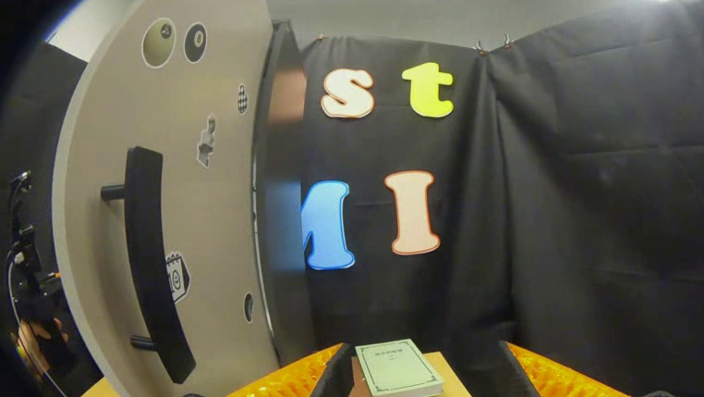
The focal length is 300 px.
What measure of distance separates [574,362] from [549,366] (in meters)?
0.755

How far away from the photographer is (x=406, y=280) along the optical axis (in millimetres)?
858

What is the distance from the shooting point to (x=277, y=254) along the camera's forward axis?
0.453 metres

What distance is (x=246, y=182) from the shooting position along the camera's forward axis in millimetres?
379

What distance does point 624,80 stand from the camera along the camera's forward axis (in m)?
0.439

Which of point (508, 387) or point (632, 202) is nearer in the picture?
point (508, 387)

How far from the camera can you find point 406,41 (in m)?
0.968

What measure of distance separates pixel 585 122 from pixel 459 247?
1.876ft

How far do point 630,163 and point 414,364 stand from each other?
0.735m

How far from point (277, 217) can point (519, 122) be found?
0.773 metres

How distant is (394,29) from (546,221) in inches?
38.10

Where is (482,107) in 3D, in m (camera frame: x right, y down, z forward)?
(0.436, -0.373, 0.919)

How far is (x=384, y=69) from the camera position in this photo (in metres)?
0.942

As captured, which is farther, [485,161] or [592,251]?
[485,161]

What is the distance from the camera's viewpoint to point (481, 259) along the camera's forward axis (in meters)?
0.838

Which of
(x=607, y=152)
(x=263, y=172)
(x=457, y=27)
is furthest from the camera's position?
(x=457, y=27)

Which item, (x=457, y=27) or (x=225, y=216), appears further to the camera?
(x=457, y=27)

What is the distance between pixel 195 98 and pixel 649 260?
0.828 meters

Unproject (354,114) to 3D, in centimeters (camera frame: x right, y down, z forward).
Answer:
(-0.3, -30.3, 91.2)

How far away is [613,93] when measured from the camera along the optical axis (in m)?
0.473

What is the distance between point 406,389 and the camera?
0.460 meters

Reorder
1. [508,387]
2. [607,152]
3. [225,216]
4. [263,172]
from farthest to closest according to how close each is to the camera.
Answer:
1. [607,152]
2. [263,172]
3. [225,216]
4. [508,387]

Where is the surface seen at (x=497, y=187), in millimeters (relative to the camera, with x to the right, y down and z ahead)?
(452, -47, 847)
